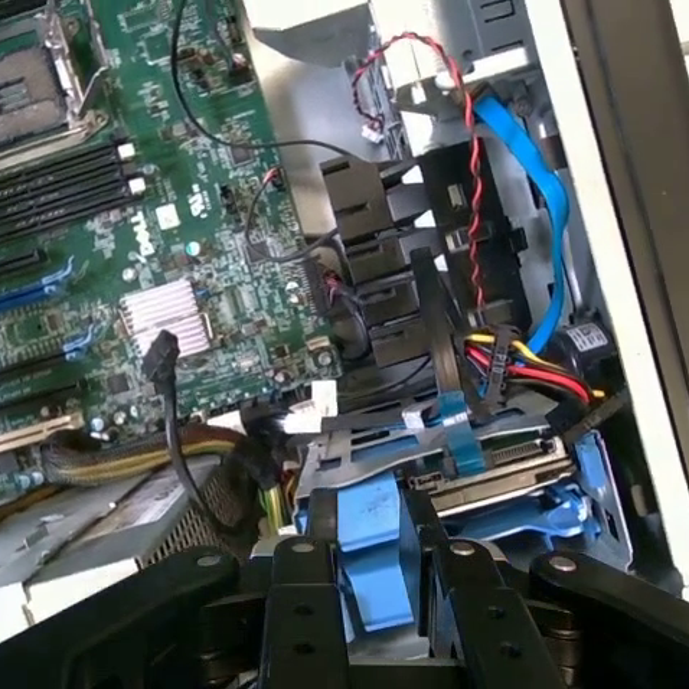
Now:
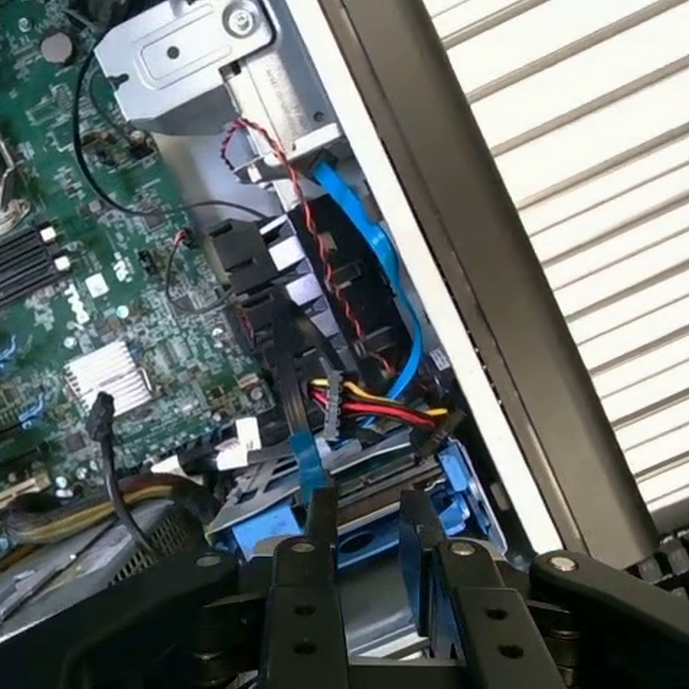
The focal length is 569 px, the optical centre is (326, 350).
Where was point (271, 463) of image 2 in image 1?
[345, 433]
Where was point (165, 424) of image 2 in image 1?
[219, 378]
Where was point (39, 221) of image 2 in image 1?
[118, 135]
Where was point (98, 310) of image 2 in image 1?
[165, 244]
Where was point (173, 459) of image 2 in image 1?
[234, 414]
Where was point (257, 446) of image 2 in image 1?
[333, 412]
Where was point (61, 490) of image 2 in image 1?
[96, 433]
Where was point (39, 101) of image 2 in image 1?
[135, 6]
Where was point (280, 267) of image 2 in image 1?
[396, 217]
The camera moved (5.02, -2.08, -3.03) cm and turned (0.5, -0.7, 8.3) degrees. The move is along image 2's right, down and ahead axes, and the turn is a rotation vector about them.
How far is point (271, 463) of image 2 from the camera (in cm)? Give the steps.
Same point in image 1: (345, 433)
Lens distortion: small
Without the rotation = (345, 433) rotated by (-0.5, 0.7, -8.3) degrees = (364, 434)
Disparity in x = 364 - 271 = 93 px
Pixels from centre = 364 - 326 = 38 px
Depth = (focal length * move right - pixels from centre * move ahead) / disparity = (569 * 5.02 - 38 * (-3.03)) / 93 = (2856.38 - (-115.14)) / 93 = 2971.52 / 93 = 32.0 cm
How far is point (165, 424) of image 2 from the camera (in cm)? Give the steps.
Same point in image 1: (219, 378)
Lens distortion: small
Without the rotation = (219, 378) rotated by (-0.5, 0.7, -8.3) degrees = (232, 398)
Disparity in x = 232 - 165 = 67 px
Pixels from centre = 232 - 326 = -94 px
Depth = (focal length * move right - pixels from centre * move ahead) / disparity = (569 * 5.02 - (-94) * (-3.03)) / 67 = (2856.38 - 284.82) / 67 = 2571.56 / 67 = 38.4 cm
